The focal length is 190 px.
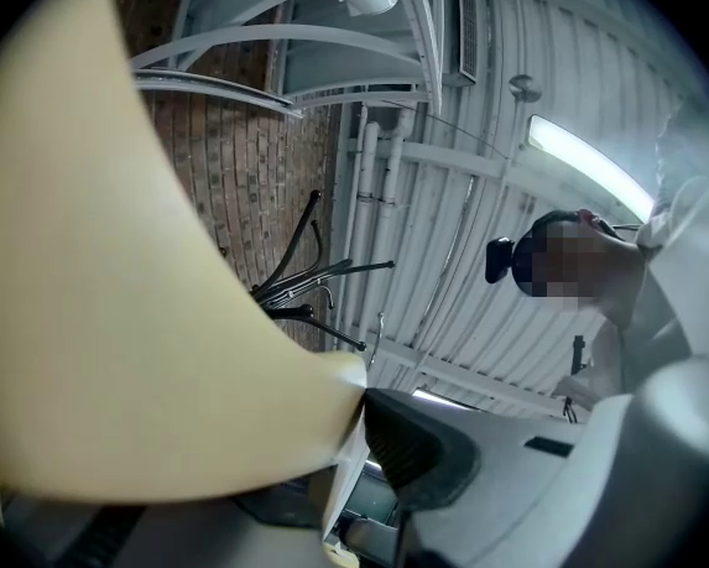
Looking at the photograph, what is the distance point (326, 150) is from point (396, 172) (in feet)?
1.575

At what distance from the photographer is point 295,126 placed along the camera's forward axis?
788mm

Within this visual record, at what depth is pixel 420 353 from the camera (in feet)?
6.672

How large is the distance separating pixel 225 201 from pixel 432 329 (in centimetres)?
203.5

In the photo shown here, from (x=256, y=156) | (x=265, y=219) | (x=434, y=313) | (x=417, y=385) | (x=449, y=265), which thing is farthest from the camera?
(x=417, y=385)

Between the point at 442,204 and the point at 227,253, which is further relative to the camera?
the point at 442,204

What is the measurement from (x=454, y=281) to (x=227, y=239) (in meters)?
1.738

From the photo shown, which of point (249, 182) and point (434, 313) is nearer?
point (249, 182)

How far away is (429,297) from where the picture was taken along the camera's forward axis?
179.3cm

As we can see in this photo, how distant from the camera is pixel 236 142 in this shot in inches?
22.20

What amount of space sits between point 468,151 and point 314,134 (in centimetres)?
112.4

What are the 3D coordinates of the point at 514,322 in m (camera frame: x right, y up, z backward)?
(1.566, -0.348, -1.509)

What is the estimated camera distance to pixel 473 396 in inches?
79.31

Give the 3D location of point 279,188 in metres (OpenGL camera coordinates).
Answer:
(-0.378, 0.495, -0.860)

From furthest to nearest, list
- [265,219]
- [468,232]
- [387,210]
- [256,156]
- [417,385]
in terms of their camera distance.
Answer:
[417,385] > [468,232] > [387,210] > [265,219] > [256,156]

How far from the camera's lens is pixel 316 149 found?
99.8 cm

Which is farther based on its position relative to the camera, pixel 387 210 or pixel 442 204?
pixel 442 204

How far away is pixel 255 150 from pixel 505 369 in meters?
2.877

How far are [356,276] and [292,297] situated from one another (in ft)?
4.032

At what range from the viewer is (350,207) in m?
1.287

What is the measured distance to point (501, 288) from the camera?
4.785ft

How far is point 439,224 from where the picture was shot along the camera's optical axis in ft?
4.883

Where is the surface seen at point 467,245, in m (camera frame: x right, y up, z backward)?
(0.949, 0.331, -1.453)
